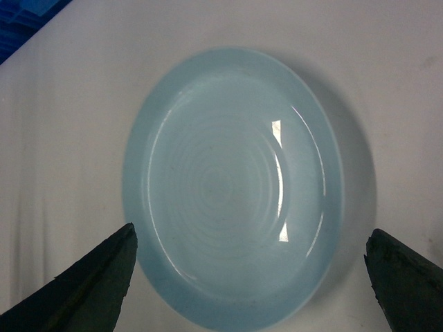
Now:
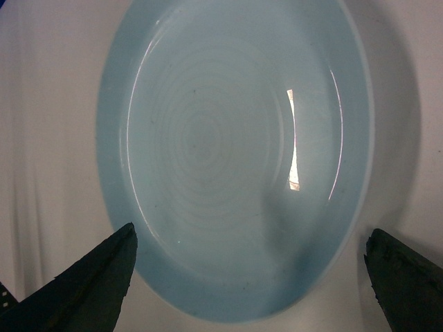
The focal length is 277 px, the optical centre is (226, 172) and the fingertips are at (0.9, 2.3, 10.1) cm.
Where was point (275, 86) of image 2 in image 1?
[275, 150]
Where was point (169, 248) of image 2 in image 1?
[185, 274]
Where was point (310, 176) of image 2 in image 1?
[302, 218]
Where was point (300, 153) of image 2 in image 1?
[295, 202]
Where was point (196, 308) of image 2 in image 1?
[211, 323]
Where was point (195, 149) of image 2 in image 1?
[211, 193]
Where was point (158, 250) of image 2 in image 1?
[176, 275]
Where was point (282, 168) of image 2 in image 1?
[282, 213]
